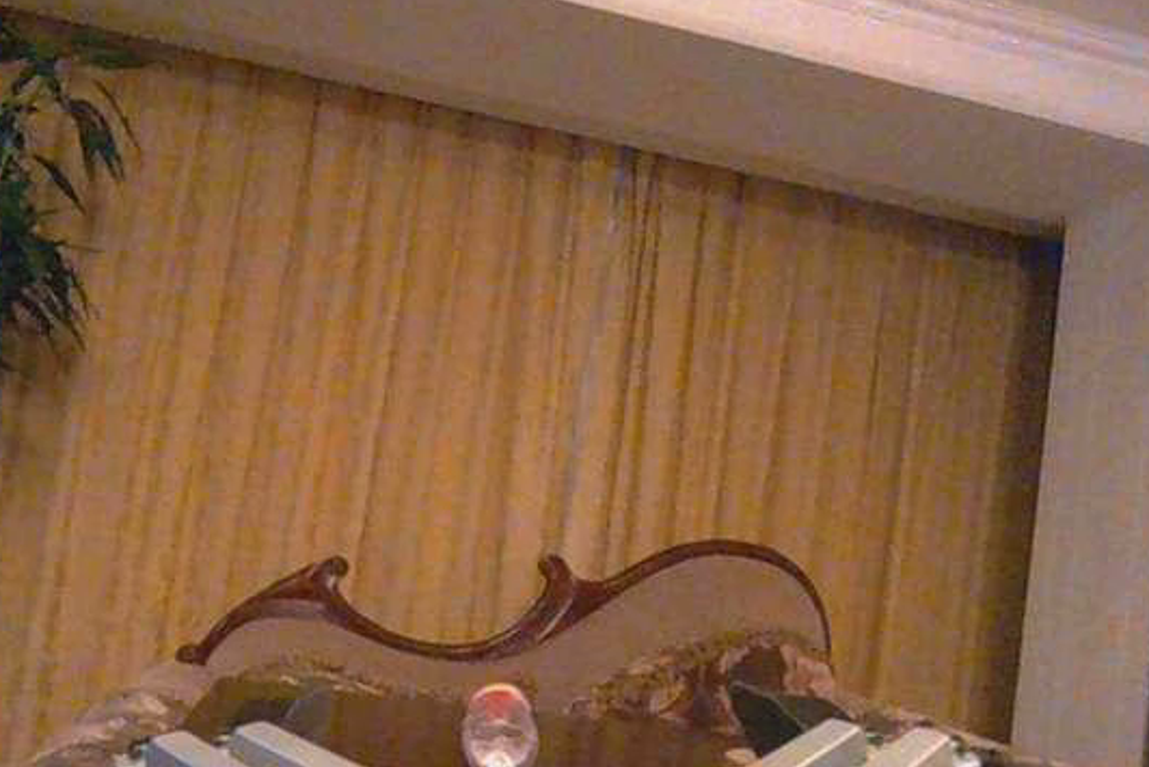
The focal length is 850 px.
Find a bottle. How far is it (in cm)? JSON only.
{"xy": [499, 731], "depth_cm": 71.6}
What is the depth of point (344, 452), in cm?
265.4
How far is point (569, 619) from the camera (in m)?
2.242
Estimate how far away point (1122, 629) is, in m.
2.272
